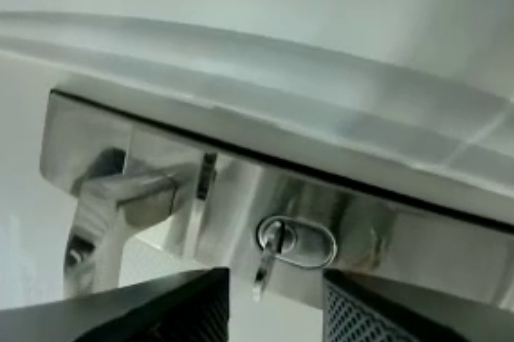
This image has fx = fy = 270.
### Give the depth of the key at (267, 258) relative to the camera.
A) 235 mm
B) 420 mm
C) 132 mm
C

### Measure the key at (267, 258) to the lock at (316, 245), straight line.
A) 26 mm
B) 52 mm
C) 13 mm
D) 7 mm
A

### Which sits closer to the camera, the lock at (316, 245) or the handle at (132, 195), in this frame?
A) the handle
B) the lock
A

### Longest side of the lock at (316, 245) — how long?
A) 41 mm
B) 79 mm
A

